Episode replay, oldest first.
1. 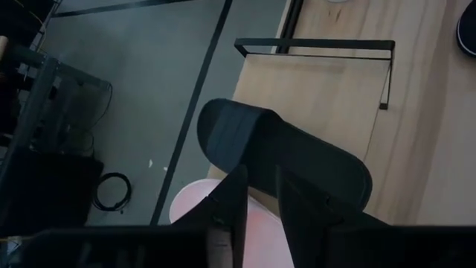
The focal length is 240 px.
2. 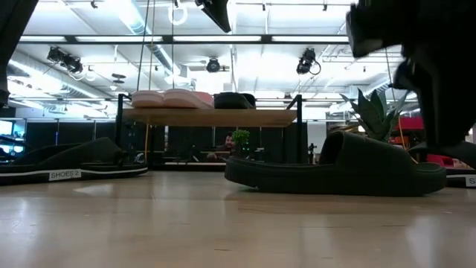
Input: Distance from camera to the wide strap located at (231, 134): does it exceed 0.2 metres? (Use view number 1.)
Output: yes
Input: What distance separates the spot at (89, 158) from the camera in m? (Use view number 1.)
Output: 2.04
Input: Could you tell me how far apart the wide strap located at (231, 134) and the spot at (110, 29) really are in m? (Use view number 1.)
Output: 2.91
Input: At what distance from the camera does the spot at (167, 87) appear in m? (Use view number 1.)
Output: 1.93
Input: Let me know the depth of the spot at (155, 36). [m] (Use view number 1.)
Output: 2.16
